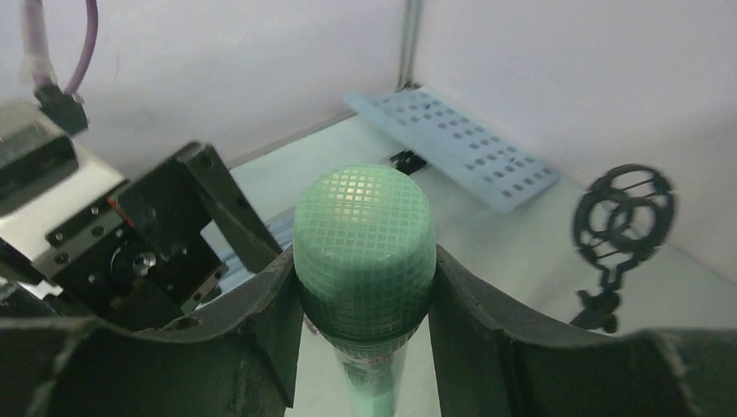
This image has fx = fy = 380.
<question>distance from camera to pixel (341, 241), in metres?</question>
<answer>0.09 metres</answer>
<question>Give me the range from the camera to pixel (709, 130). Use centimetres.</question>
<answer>55 centimetres</answer>
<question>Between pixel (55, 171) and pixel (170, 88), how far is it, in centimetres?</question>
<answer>54 centimetres</answer>
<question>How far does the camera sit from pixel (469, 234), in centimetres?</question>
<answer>65 centimetres</answer>
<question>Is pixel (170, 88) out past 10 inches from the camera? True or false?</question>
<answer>True</answer>
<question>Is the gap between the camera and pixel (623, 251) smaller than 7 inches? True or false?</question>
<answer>False</answer>
